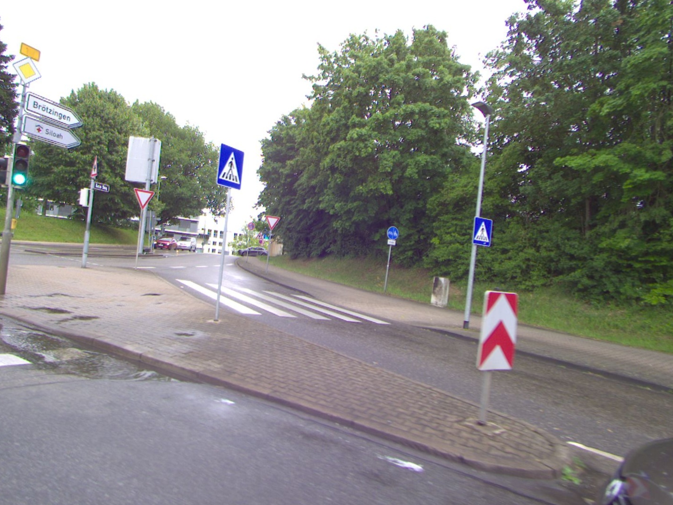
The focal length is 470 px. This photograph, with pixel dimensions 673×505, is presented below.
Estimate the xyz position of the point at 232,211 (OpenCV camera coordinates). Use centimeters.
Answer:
(-1687, -643, 7430)

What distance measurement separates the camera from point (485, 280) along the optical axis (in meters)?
21.5

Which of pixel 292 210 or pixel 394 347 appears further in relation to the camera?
pixel 292 210

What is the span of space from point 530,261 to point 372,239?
1219 cm

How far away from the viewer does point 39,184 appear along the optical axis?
133ft

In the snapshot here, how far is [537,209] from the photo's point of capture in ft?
75.9

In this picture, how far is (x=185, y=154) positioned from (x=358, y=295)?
50218 mm

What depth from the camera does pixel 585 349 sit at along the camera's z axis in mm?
12385

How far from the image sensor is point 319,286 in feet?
71.9

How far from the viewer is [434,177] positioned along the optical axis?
2837 cm

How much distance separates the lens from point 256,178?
40.2m

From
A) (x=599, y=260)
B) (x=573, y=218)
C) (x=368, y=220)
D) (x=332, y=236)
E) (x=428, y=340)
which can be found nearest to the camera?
(x=428, y=340)

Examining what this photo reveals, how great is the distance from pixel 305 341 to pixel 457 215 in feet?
54.3

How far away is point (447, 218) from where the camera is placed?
2279 centimetres

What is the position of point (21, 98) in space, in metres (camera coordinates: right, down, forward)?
(-6.37, -3.01, 8.94)

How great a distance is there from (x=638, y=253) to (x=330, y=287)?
11.7m

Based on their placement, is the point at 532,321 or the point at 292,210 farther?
the point at 292,210

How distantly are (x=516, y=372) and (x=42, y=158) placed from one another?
46.6m

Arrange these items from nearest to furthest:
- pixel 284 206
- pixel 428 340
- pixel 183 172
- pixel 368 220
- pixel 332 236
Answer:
pixel 428 340 < pixel 368 220 < pixel 332 236 < pixel 284 206 < pixel 183 172

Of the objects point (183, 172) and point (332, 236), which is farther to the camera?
point (183, 172)

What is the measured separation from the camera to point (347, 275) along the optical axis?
29.1m

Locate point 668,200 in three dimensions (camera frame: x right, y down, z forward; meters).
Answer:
(10.69, -1.61, 16.21)

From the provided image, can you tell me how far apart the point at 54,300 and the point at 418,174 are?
17.7 m
